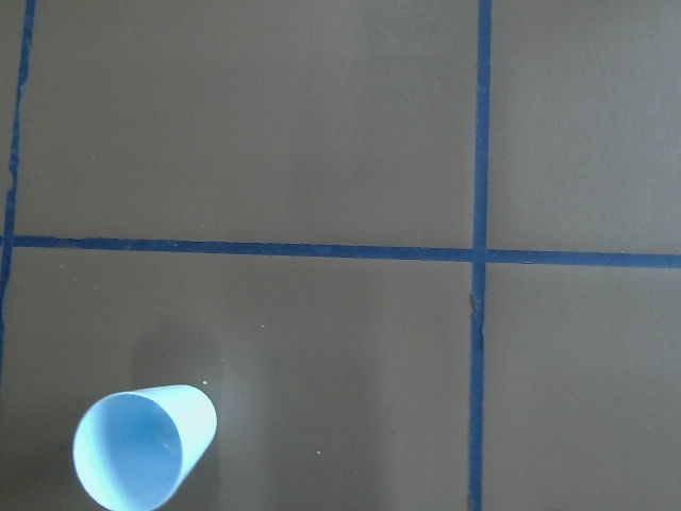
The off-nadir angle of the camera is 8°.
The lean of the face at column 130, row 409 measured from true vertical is 4°.
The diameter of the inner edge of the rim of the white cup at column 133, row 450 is 2.8 in.
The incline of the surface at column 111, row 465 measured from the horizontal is 85°.
